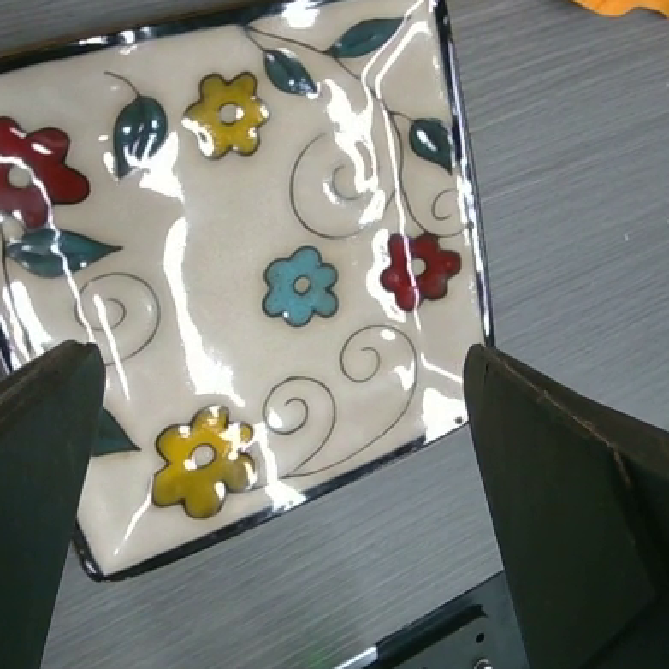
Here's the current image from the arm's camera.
Input: lateral offset of the square cream floral plate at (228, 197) from the gripper fingers (cm)?
Output: 2.3 centimetres left.
Input: How far in the gripper's pointing direction does the square cream floral plate lie beyond the fingertips (cm)?
Output: ~11.5 centimetres.
